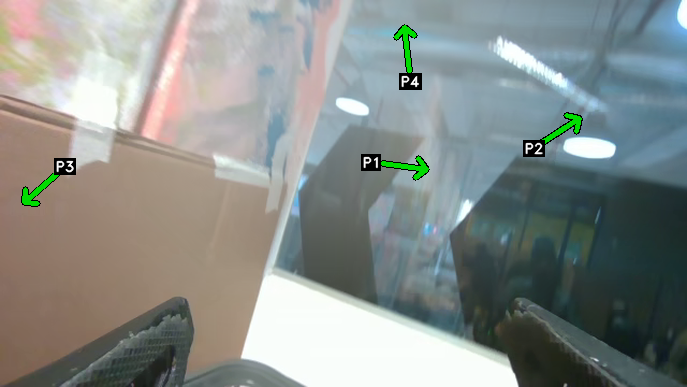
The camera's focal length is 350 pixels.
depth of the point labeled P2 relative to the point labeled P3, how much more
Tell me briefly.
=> The point labeled P2 is 34.3 centimeters farther back.
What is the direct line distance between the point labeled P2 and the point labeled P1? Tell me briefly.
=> approx 33.9 centimeters
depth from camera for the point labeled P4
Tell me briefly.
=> Looks like 89.8 centimeters.
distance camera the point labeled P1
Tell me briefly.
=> The depth is 82.8 centimeters.
